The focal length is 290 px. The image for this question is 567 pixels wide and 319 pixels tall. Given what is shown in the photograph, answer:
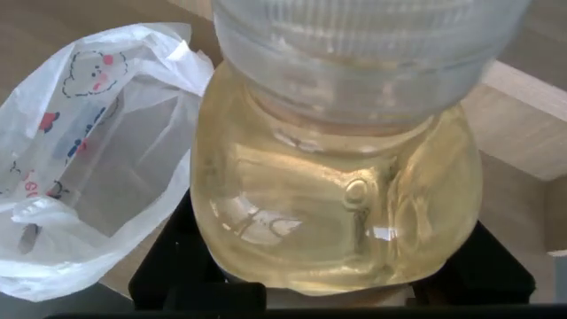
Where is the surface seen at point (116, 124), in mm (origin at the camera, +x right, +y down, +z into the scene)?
(-227, -45, 392)

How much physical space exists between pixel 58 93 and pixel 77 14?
0.632 ft

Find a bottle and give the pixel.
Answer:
[328, 195]

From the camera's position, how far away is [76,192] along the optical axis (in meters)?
0.346

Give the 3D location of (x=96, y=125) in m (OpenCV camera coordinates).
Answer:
(-0.248, -0.043, 0.380)

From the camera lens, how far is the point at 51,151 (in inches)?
13.97

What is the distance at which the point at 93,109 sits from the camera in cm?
38.0

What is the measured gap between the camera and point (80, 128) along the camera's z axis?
37.2cm

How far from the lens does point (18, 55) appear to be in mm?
416

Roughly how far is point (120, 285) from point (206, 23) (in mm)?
378

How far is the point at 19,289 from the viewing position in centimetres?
28.6

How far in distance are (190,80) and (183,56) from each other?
1.45 inches

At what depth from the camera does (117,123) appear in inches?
15.47

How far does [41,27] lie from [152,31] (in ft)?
0.718

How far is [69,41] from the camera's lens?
44.0 centimetres
